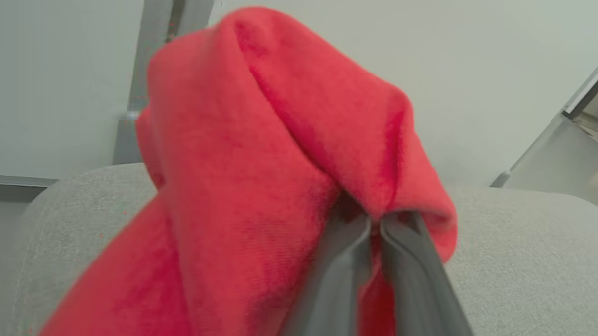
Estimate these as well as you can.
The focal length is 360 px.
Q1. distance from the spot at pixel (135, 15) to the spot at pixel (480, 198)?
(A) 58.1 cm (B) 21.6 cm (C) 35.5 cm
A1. A

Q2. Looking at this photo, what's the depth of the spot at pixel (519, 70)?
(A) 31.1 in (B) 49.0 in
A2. A

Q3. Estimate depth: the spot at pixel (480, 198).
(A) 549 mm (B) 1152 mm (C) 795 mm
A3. A

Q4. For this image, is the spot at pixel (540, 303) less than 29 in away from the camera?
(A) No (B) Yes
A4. B

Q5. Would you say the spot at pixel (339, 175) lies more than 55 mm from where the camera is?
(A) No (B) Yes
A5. B

